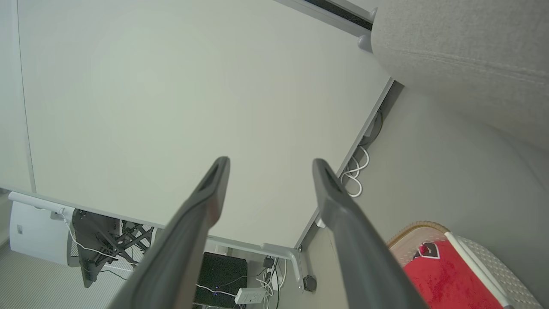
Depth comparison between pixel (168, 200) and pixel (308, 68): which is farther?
Pixel (168, 200)
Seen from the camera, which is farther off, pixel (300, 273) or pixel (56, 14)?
Pixel (300, 273)
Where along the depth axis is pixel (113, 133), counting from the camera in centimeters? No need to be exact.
Around 75 cm
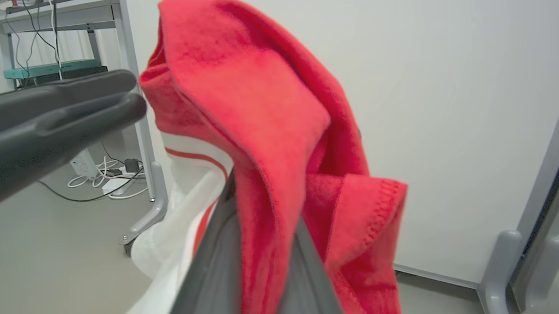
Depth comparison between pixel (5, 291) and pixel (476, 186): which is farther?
Pixel (5, 291)
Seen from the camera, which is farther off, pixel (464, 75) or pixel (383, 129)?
Pixel (383, 129)
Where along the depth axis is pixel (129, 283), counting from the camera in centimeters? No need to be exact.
Around 74 cm
